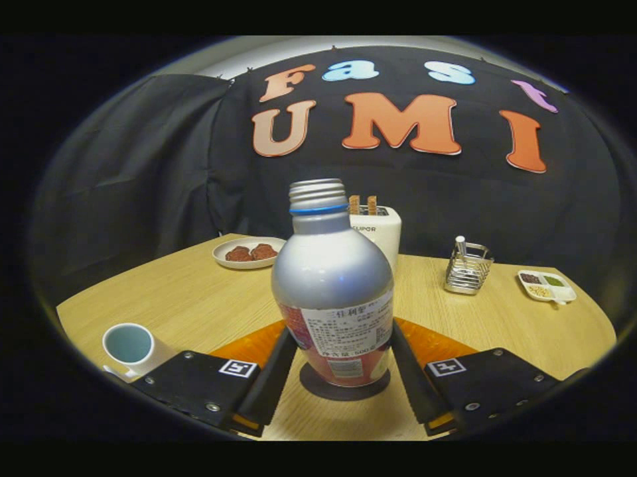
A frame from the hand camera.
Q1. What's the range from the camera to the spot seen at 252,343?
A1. ~11 cm

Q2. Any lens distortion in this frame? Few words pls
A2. Yes, strong fisheye with dark corners

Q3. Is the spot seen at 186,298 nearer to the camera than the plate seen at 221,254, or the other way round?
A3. The spot seen at 186,298

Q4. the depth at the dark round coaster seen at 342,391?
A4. ~17 cm

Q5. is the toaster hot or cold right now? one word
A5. Unknown

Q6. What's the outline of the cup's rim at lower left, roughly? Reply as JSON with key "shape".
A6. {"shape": "round"}

